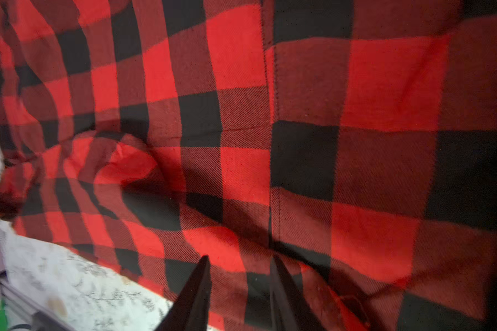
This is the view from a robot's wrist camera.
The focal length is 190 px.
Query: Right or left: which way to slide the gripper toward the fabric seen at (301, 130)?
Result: right
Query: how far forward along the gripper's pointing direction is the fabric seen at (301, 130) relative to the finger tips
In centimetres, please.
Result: 4 centimetres
